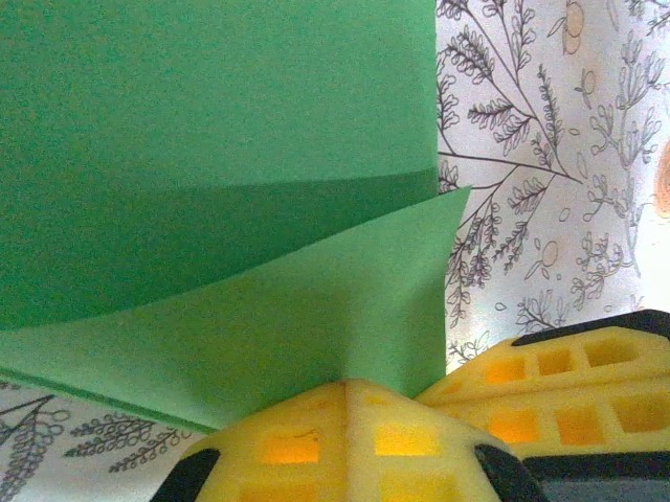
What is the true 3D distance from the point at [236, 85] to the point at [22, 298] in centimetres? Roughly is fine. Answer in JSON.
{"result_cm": 5}
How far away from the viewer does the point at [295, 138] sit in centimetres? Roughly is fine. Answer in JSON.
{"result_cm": 8}
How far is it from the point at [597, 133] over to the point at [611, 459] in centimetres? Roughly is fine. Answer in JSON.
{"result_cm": 11}
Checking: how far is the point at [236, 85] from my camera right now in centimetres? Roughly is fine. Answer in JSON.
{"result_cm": 7}
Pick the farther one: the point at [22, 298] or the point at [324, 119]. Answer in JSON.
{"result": "point at [324, 119]"}
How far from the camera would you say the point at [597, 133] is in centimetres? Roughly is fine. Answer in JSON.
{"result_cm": 14}
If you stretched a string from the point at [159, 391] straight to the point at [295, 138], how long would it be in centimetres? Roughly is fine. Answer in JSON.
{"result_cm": 5}
